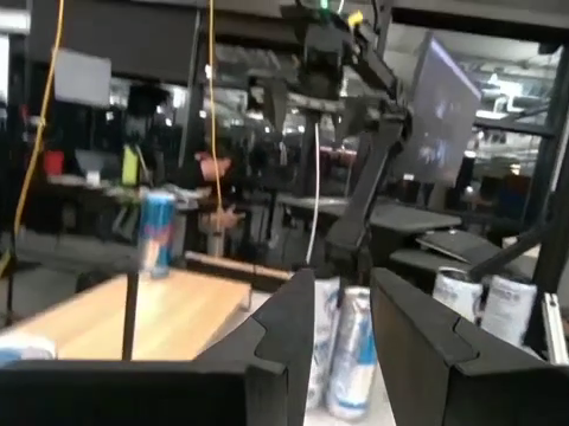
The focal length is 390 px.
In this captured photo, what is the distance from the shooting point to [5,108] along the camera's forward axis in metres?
2.033

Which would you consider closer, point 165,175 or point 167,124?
point 165,175

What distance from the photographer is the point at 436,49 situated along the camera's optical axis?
101.3 centimetres

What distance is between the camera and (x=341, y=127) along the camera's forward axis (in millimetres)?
475

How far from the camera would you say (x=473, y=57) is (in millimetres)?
2713

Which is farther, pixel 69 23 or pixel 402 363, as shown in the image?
pixel 69 23

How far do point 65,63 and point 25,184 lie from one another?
56.90 inches

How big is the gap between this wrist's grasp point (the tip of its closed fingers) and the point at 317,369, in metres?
0.336

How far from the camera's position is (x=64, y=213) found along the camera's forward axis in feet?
11.998

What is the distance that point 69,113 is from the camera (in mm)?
3066

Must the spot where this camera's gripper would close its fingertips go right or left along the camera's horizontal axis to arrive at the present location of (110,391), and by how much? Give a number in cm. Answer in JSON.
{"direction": "left", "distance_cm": 3.2}

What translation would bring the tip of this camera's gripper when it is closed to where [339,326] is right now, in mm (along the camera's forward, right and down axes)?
(309, 45, 104)

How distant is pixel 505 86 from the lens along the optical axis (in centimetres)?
305.1

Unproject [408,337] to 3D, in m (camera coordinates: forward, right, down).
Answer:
(0.073, 0.024, 0.024)

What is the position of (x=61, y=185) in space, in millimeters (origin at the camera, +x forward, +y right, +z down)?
(2125, -1204, -150)

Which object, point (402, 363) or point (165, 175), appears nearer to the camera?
point (402, 363)

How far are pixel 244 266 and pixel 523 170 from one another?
3396mm

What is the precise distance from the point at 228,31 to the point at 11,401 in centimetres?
321.5

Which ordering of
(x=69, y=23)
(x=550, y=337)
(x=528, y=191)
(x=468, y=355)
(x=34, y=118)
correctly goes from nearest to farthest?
(x=468, y=355) < (x=550, y=337) < (x=34, y=118) < (x=69, y=23) < (x=528, y=191)

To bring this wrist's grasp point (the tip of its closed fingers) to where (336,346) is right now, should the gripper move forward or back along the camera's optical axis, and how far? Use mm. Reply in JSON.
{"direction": "forward", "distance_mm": 310}

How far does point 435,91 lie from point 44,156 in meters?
2.229

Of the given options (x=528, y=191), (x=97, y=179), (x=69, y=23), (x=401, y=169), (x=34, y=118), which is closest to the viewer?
(x=401, y=169)

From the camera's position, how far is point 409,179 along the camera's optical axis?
3.573 feet

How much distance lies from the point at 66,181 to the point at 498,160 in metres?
3.408

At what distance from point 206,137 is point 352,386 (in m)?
3.297

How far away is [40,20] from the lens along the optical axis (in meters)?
3.112

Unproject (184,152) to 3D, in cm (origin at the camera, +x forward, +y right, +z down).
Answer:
(350.4, -89.5, -54.8)
